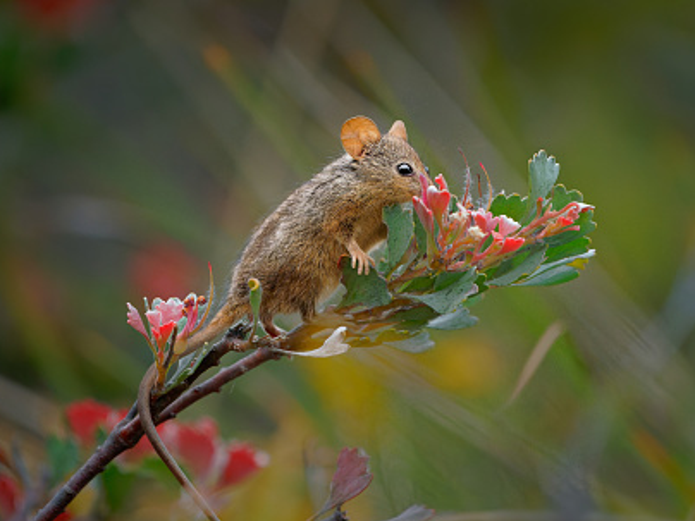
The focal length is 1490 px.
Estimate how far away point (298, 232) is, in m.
0.517
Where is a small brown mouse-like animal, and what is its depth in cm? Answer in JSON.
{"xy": [307, 251], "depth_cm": 51.4}
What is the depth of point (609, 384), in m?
0.727
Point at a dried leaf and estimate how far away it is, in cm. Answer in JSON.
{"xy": [403, 518], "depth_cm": 46.3}
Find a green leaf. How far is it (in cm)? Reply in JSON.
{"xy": [449, 293], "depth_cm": 43.4}
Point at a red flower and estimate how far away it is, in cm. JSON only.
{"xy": [169, 325], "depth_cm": 43.8}
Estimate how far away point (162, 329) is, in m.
0.438
